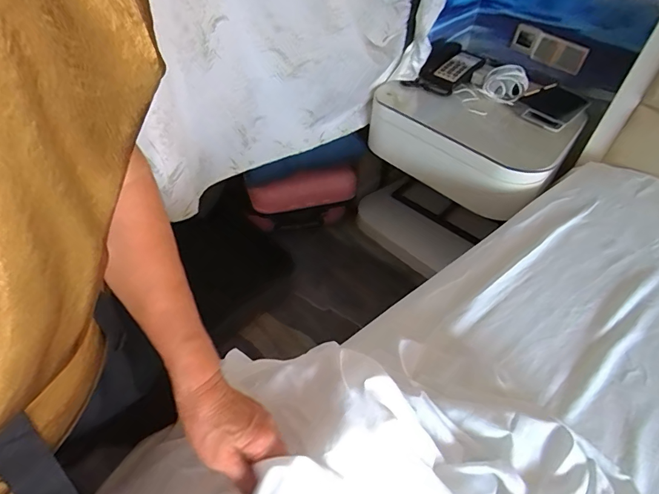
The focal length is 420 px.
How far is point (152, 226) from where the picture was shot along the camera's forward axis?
39.3 centimetres

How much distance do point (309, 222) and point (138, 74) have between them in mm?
1425

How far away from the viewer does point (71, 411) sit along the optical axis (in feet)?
1.133

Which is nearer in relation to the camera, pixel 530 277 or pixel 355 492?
pixel 355 492

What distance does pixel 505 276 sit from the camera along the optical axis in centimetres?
89.3

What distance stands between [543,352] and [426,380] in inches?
10.64

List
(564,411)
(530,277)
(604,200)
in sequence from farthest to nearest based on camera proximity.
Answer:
1. (604,200)
2. (530,277)
3. (564,411)

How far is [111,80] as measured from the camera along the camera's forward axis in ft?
0.675

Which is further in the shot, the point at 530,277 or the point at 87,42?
the point at 530,277

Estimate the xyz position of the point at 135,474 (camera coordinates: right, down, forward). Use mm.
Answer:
(-243, 286, 521)

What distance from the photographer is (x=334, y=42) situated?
3.292 ft

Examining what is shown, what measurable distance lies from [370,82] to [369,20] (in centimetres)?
18.1

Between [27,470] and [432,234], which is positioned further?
[432,234]

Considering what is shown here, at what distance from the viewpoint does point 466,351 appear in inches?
29.58

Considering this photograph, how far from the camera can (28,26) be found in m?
0.186

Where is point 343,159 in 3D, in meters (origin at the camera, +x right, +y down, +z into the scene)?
(0.055, -0.337, 1.601)

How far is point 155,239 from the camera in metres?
0.394

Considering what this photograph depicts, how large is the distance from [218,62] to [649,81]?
1.298m

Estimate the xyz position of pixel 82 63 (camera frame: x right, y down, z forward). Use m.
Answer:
(-0.118, -0.088, 0.199)

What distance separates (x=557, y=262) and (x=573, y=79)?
3.072 ft

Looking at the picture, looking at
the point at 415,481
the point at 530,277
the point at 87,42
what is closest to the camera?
the point at 87,42

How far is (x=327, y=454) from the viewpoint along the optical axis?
43.4cm

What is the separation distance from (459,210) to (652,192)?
59.3cm
